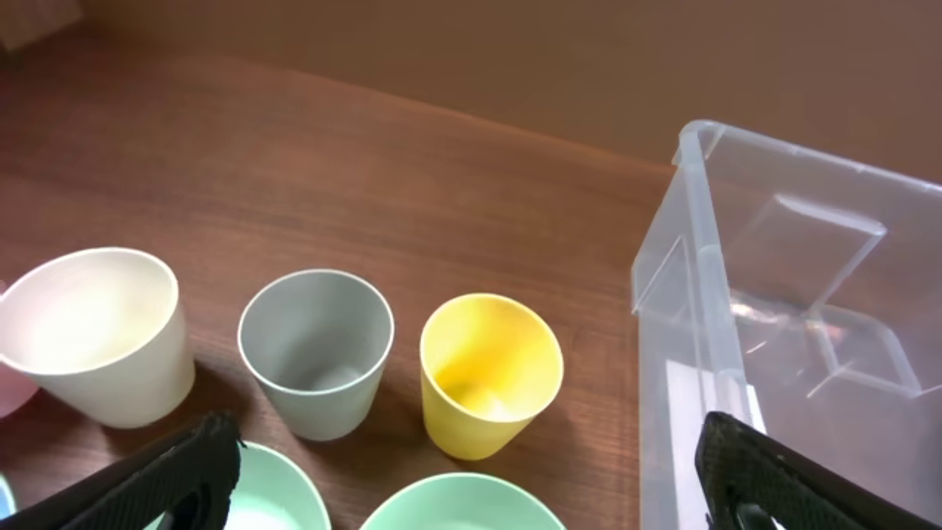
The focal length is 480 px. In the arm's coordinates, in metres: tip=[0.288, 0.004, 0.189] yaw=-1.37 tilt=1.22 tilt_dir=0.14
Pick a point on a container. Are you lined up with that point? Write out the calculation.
Container: at (786, 271)
Where the gripper would land if lowered vertically: below the image
Offset right in the image ≈ 0.308 m
Offset up in the image ≈ 0.244 m
Image right, in the arm's axes = (cos(yaw), sin(yaw)) = (cos(-1.37), sin(-1.37)) = (0.199, -0.980)
Image up, in the arm's axes = (-sin(yaw), cos(yaw)) = (0.980, 0.199)
Move = offset right × image right + offset up × image up = 0.308 × (0.199, -0.980) + 0.244 × (0.980, 0.199) = (0.300, -0.253) m
New position = tip + move = (0.288, 0.004) + (0.300, -0.253) = (0.588, -0.249) m
Distance to move = √(0.300² + (-0.253)²) = 0.392 m
Lined up (within 0.02 m)? 0.392 ≥ 0.02, so no
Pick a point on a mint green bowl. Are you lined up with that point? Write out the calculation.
Mint green bowl: at (457, 501)
Where the gripper would land if lowered vertically: below the image
Offset right in the image ≈ 0.023 m
Offset up in the image ≈ 0.042 m
Image right, in the arm's axes = (cos(yaw), sin(yaw)) = (cos(-1.37), sin(-1.37)) = (0.199, -0.980)
Image up, in the arm's axes = (-sin(yaw), cos(yaw)) = (0.980, 0.199)
Move = offset right × image right + offset up × image up = 0.023 × (0.199, -0.980) + 0.042 × (0.980, 0.199) = (0.046, -0.014) m
New position = tip + move = (0.288, 0.004) + (0.046, -0.014) = (0.334, -0.010) m
Distance to move = √(0.046² + (-0.014)²) = 0.048 m
Lined up (within 0.02 m)? 0.048 ≥ 0.02, so no
